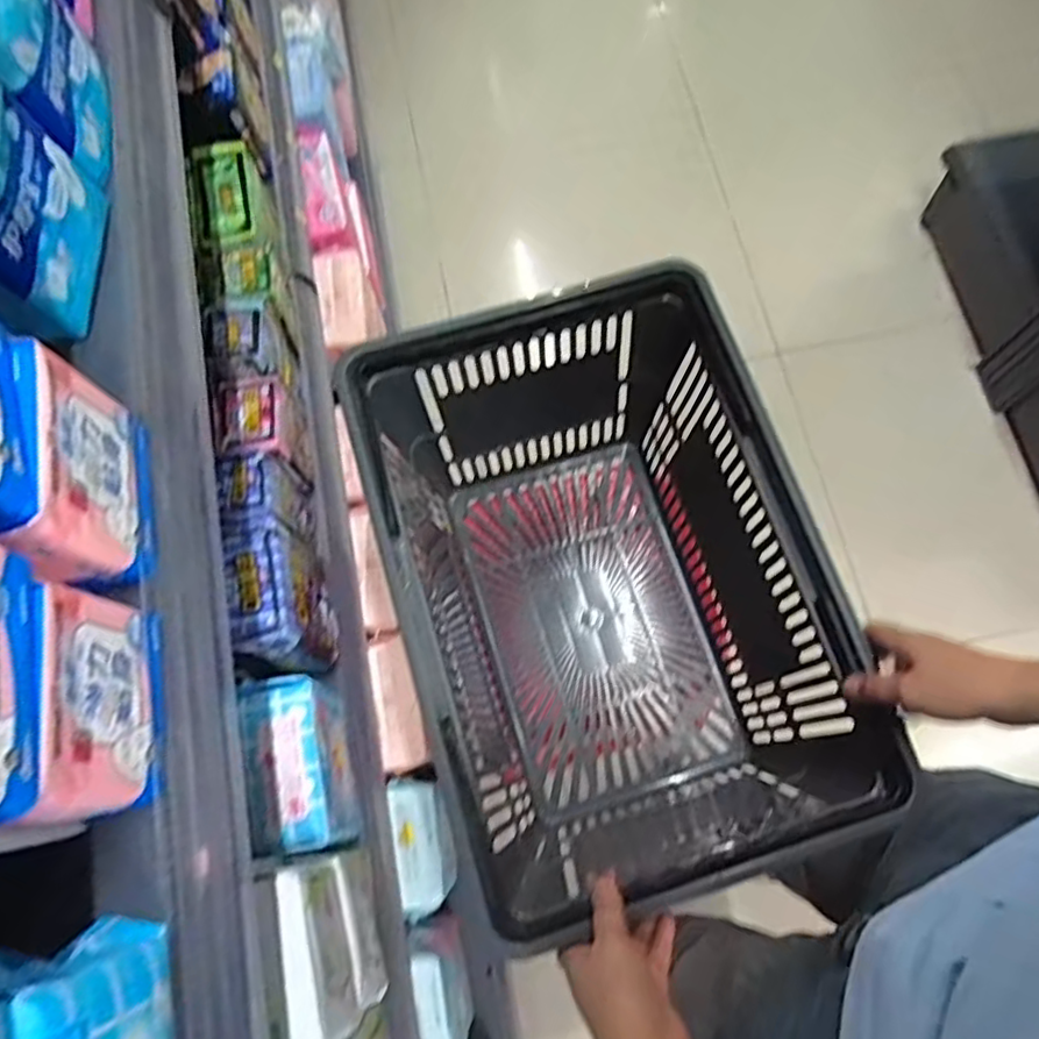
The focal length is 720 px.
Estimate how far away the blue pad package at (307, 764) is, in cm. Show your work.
Endpoints: (282, 675), (309, 853)
Real size ≈ 15.1 cm
Apparent size = √((309 - 282)² + (853 - 675)²) = 180 px
Distance from the camera = focal length × real size / apparent size = 720 × 15.1 / 180 = 60.4 cm
